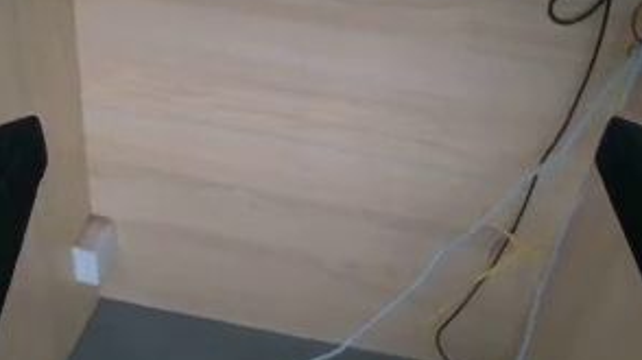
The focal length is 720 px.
Question: How far away from the viewer does the spot at pixel x=435, y=348 sit in metres? Number only.
Answer: 1.145

Question: Of the spot at pixel x=374, y=310 and the spot at pixel x=544, y=31, which lies nearer to the camera?
Answer: spot at pixel x=544, y=31

Question: Measure the straight-line distance from the spot at pixel x=636, y=94 to the spot at pixel x=435, y=348. Use metres. Number only.
Answer: 0.521

Question: Check the photo: how much farther is the spot at pixel x=212, y=134 than the spot at pixel x=636, y=94 in metres? Number only.
Answer: 0.158

